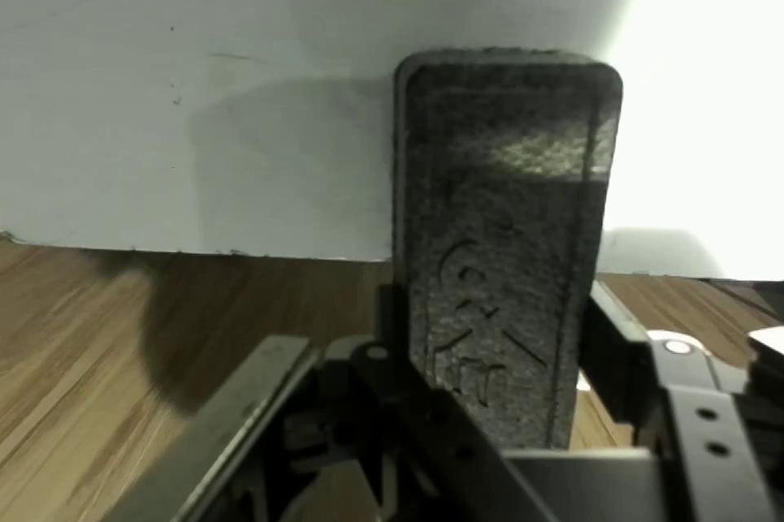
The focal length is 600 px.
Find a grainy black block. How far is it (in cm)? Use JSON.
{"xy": [504, 111], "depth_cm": 14.1}
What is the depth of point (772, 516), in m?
0.073
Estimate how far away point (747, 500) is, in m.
0.076
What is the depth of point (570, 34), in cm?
19.3
